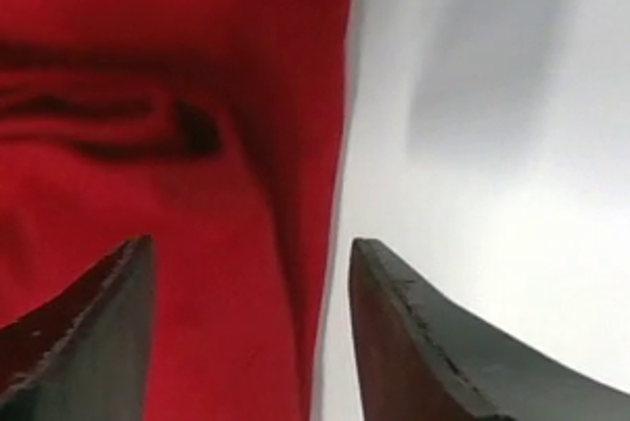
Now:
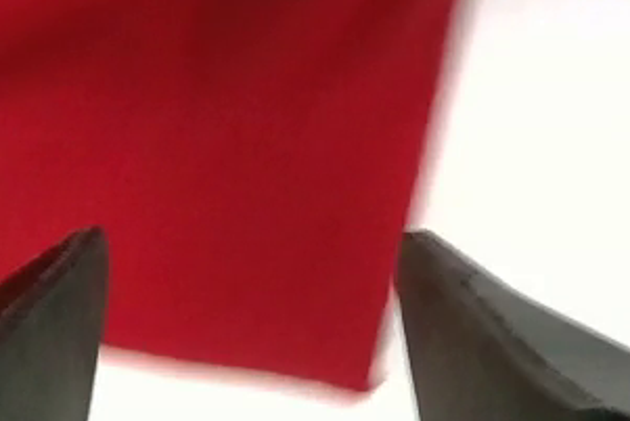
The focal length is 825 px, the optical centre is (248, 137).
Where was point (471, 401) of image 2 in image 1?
on the gripper
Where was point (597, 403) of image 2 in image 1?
on the gripper
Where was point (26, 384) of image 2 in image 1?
on the gripper
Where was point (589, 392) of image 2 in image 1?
on the gripper
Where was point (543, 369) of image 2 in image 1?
on the gripper
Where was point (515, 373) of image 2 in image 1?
on the gripper
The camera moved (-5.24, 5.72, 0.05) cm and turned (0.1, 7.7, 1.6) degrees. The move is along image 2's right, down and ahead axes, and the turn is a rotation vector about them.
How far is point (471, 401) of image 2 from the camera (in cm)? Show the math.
In image 1: it moves with the camera, so can't triangulate
Depth by eye ≈ 10.0 cm
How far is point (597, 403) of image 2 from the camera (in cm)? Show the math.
In image 1: it moves with the camera, so can't triangulate
Depth by eye ≈ 6.8 cm
